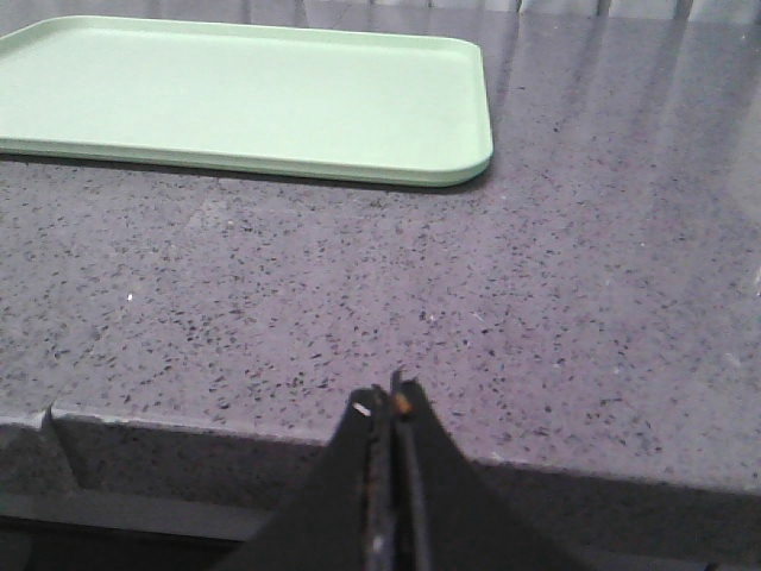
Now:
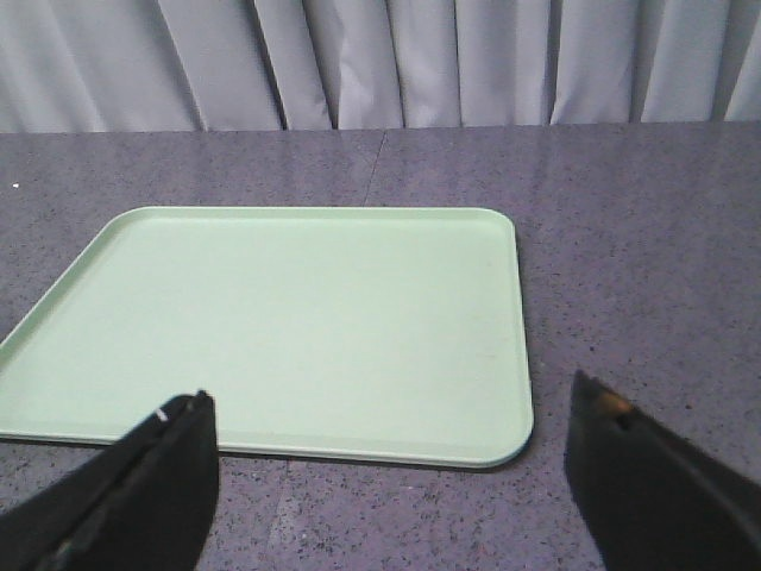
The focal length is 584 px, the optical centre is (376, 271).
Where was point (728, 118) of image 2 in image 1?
[690, 19]
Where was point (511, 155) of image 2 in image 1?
[480, 24]
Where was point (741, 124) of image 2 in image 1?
[704, 23]
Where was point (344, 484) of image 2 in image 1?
[280, 195]
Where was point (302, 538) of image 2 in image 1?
[228, 224]
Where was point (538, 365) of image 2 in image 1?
[499, 137]
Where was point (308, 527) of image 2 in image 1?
[236, 218]
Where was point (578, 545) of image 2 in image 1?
[535, 240]
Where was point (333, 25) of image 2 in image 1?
out of view
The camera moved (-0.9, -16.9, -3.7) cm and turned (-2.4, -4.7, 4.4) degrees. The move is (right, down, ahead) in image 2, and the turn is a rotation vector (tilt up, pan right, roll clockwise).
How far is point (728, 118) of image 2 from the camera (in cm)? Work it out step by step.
Same point in image 1: (690, 19)
Lens distortion: small
Corrected for the turn = (690, 19) rotated by (2.4, 4.7, -4.4) degrees = (739, -51)
Parallax in y = -51 - 118 = -169 px
Pixels from centre = -51 - 271 = -322 px
Depth = (focal length * move down - pixels from centre * move ahead) / parallax = (584 * (-16.9) - (-322) * (-3.7)) / (-169) = (-9869.6 - 1191.4) / (-169) = -11061 / (-169) = 65.4 cm
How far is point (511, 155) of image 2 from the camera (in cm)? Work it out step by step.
Same point in image 1: (480, 24)
Lens distortion: small
Corrected for the turn = (480, 24) rotated by (2.4, 4.7, -4.4) degrees = (512, -19)
Parallax in y = -19 - 155 = -174 px
Pixels from centre = -19 - 271 = -290 px
Depth = (focal length * move down - pixels from centre * move ahead) / parallax = (584 * (-16.9) - (-290) * (-3.7)) / (-174) = (-9869.6 - 1073) / (-174) = -10942.6 / (-174) = 62.9 cm
